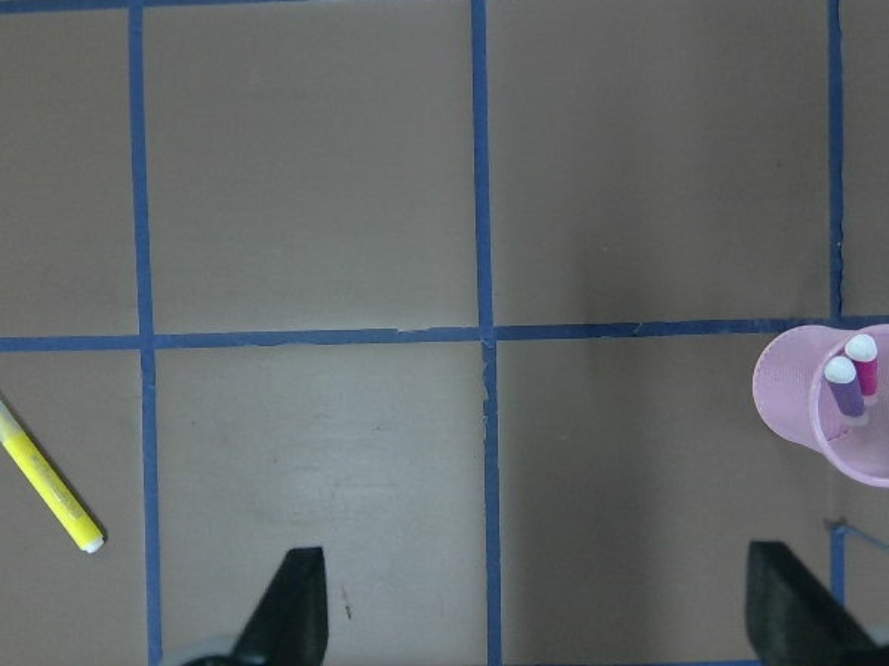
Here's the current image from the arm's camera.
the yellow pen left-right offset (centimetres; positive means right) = -32
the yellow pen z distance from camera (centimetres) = 48
